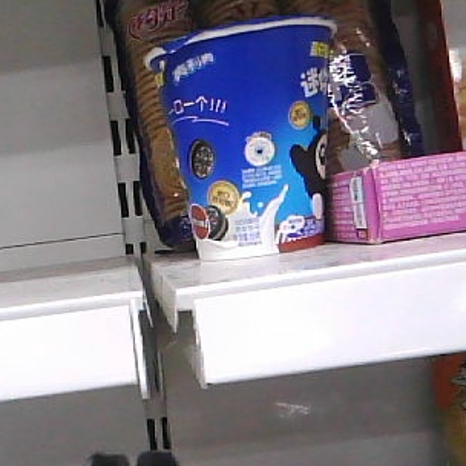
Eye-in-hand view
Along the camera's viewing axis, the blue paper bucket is 36 cm out.
